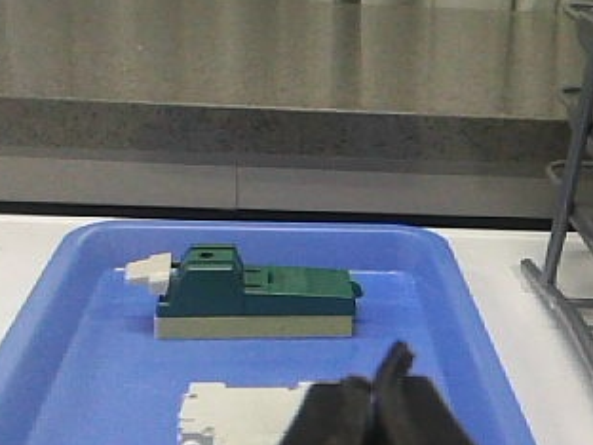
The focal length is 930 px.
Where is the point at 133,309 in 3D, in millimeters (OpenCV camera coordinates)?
(-101, 54, 595)

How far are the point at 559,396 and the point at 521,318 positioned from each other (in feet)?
0.306

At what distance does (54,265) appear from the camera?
591 millimetres

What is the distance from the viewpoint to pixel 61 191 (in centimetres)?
74.9

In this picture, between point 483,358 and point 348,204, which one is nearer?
point 483,358

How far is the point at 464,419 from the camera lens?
18.67 inches

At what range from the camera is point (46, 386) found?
0.502 meters

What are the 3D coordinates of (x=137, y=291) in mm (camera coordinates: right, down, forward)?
(-103, 45, 616)

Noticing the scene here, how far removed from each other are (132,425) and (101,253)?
18.3cm

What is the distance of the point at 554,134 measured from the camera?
2.338 feet

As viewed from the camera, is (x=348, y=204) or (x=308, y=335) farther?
(x=348, y=204)

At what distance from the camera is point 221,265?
551 millimetres

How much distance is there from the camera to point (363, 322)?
0.583m

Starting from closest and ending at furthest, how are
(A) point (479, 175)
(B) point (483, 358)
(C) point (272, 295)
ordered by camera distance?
(B) point (483, 358) → (C) point (272, 295) → (A) point (479, 175)

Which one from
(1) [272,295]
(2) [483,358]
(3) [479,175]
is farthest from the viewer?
(3) [479,175]

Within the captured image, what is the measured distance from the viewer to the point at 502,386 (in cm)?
46.1

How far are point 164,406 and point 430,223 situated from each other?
1.067 feet

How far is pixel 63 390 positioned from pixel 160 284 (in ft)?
0.267

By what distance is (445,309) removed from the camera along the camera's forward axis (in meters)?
0.561

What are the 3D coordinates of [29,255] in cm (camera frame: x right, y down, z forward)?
(-18.8, 2.4, 67.7)

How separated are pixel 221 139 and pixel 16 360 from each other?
28.7 cm

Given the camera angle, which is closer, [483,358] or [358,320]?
[483,358]

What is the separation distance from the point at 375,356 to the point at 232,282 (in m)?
0.094
